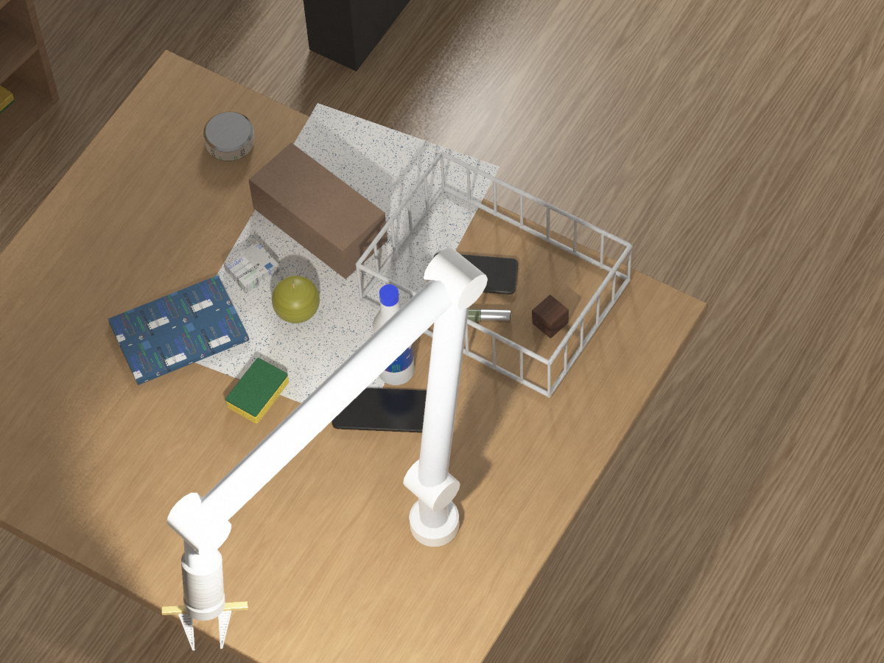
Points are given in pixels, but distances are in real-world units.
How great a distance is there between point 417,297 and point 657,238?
5.681 feet

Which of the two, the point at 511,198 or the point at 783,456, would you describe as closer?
the point at 783,456

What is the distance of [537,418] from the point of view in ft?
13.079

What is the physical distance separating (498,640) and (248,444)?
1.703 ft

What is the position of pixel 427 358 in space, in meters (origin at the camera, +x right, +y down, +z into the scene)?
(-0.023, 0.044, 4.052)

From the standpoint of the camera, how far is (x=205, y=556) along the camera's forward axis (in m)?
3.355

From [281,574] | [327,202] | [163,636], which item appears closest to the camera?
[281,574]

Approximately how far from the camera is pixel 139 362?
4052 mm

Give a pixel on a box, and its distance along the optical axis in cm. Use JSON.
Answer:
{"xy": [317, 209], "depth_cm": 410.7}

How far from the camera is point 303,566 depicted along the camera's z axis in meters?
3.863

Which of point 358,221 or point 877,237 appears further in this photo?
point 877,237

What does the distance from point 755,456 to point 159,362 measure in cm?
128.1

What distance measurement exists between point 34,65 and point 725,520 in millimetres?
1709

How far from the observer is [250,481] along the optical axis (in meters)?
3.326

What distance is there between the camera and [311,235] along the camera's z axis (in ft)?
13.484

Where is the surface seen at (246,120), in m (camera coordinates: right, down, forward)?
(-0.334, -0.360, 4.270)

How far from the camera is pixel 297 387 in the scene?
4.030 m

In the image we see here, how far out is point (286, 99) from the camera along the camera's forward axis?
5234mm
